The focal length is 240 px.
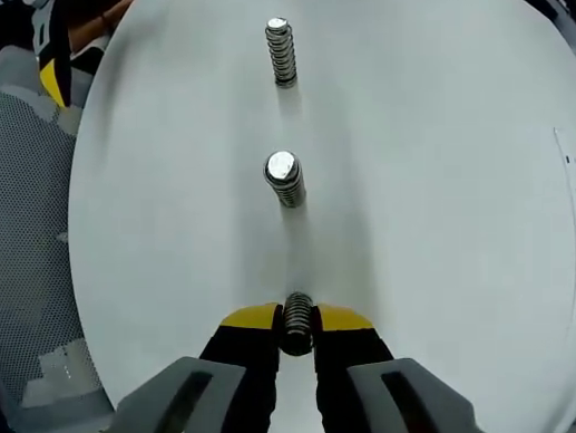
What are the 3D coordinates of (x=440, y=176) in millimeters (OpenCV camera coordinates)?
(108, -27, 140)

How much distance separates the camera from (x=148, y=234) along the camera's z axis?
15.3cm

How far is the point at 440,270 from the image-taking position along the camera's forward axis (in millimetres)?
133

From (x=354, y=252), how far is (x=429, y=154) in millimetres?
88

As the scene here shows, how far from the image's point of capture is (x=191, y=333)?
14.3cm

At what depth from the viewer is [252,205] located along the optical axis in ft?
0.487

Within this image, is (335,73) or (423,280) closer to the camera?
(423,280)

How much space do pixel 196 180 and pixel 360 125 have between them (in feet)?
0.391

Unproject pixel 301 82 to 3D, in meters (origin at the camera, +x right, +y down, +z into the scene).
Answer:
(0.010, -0.100, 0.155)

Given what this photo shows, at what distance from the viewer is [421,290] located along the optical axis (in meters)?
0.133

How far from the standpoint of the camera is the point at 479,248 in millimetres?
132

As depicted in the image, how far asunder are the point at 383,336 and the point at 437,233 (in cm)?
7.7

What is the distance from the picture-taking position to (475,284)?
129 mm

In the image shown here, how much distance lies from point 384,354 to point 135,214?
0.182 metres

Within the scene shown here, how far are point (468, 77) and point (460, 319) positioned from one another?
21.4cm

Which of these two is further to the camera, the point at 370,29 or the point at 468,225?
the point at 370,29

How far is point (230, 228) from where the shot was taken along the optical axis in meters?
0.148

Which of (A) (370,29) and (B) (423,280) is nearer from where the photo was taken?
(B) (423,280)

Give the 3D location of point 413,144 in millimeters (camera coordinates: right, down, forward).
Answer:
(89, -50, 144)

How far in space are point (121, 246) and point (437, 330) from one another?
24.6 centimetres

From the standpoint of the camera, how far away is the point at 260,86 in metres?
0.158
